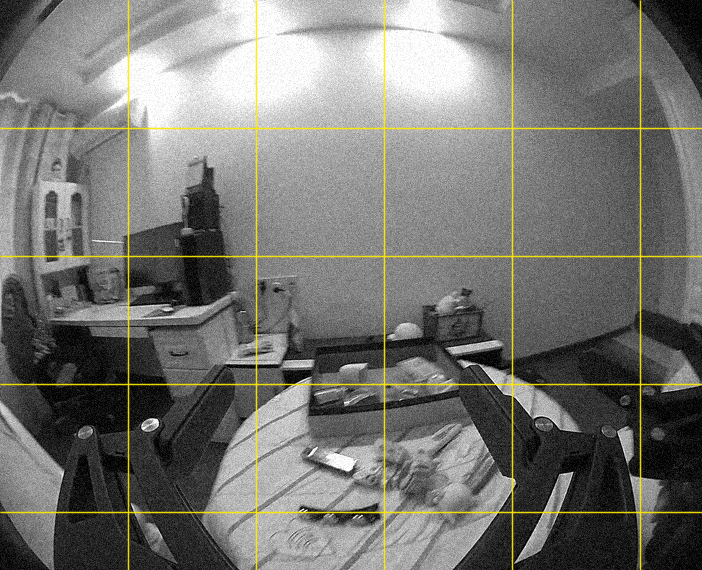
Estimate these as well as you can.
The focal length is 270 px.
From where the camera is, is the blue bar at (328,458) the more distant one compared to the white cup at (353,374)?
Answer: No
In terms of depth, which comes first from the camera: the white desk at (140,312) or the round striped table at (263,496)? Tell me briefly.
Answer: Should be the round striped table.
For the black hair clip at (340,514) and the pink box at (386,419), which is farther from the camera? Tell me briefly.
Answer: I think the pink box.
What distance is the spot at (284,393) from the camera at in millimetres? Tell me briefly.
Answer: It's about 506 mm away.
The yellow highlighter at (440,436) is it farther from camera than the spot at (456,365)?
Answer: No
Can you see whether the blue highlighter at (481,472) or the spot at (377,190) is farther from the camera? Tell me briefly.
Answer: The spot at (377,190), I'd say.
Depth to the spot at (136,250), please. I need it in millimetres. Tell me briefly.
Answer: About 1356 mm.
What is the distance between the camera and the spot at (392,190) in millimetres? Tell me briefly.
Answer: Looks like 1492 mm.
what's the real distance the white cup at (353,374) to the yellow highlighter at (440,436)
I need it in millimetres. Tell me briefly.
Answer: Just about 211 mm.
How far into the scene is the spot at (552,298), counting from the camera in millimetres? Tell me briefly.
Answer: Looks like 1641 mm.
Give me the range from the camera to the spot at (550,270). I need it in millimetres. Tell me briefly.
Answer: Somewhere near 1601 mm.
